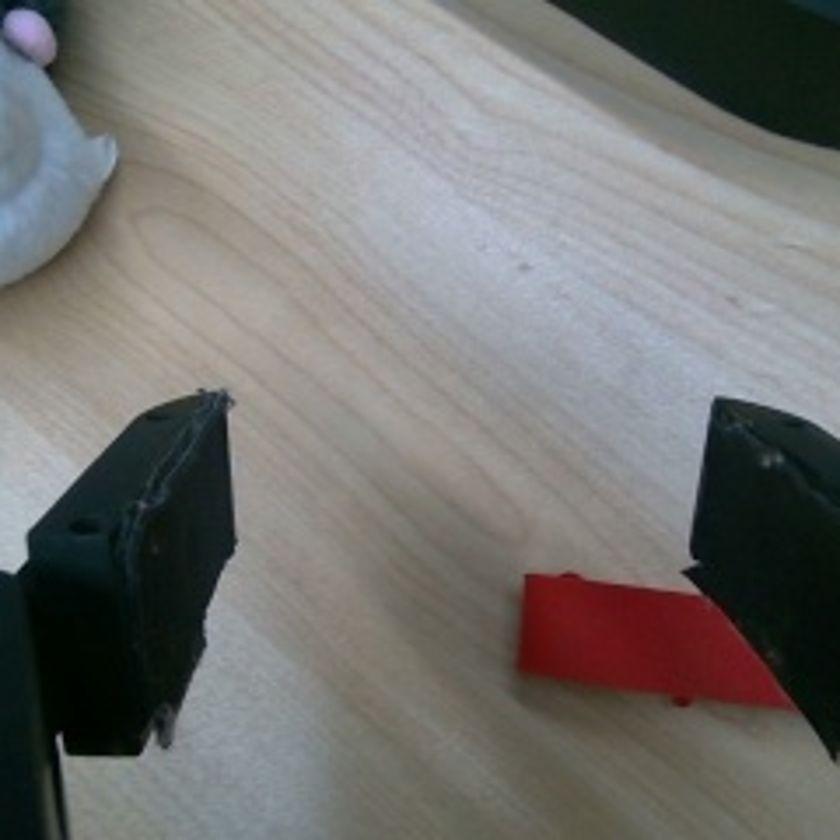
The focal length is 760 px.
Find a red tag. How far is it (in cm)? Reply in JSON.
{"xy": [642, 642], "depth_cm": 12.1}
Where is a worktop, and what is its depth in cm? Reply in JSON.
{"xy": [502, 351], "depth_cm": 14.7}
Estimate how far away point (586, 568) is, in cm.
13.6
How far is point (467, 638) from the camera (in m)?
0.135
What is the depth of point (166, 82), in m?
0.167
